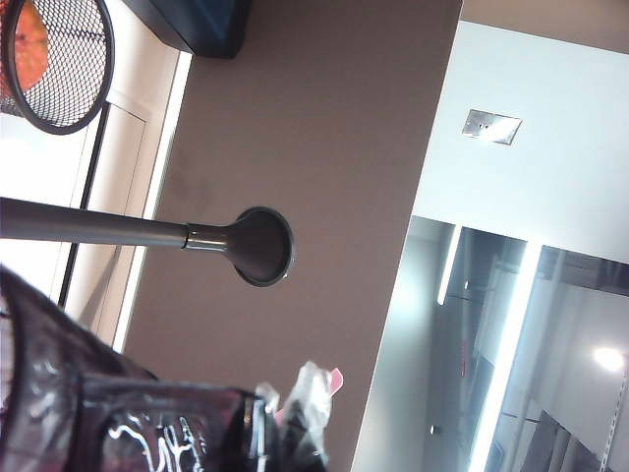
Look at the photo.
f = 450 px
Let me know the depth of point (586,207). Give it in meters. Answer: 2.082m.
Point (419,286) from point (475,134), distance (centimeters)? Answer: 273.4cm.
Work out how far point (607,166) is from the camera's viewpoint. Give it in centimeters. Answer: 196.5cm.
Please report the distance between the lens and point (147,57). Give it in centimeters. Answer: 52.1cm.
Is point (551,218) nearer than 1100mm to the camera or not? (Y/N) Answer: N.
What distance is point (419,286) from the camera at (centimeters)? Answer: 456.3cm.
